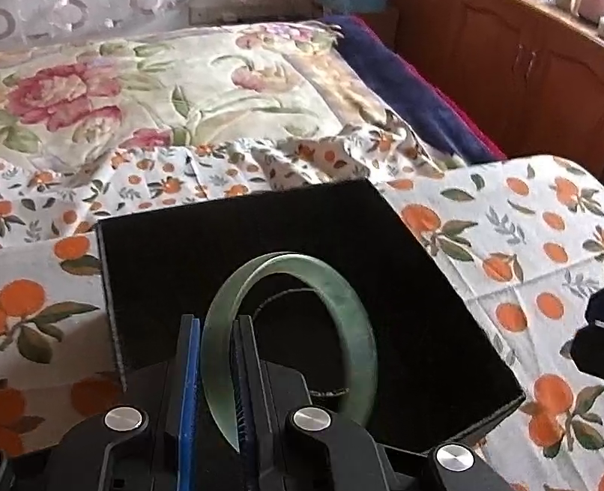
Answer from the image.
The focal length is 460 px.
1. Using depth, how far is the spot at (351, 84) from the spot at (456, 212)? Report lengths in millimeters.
838mm or so.
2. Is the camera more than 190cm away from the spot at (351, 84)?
no
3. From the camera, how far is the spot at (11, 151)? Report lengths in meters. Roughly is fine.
Its depth is about 0.71m.
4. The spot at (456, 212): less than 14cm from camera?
no
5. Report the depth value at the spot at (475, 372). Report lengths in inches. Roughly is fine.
Approximately 6in.
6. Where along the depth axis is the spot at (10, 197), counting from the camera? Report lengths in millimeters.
The depth is 591mm.
